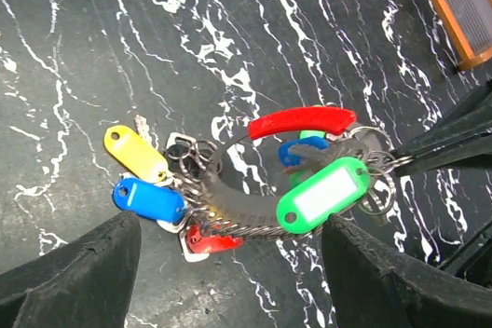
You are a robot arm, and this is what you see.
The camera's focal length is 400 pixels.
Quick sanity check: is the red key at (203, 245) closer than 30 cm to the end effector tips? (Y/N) Y
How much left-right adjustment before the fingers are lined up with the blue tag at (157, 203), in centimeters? Around 5 cm to the left.
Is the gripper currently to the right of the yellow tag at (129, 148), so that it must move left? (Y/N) Y
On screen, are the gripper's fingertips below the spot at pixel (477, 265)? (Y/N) N.
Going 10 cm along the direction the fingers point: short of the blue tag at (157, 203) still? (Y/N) N
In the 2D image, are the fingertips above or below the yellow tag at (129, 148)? In the 2D image, the fingertips are below the yellow tag at (129, 148).
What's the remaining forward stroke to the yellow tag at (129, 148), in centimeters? Roughly 10 cm ahead of the tips.
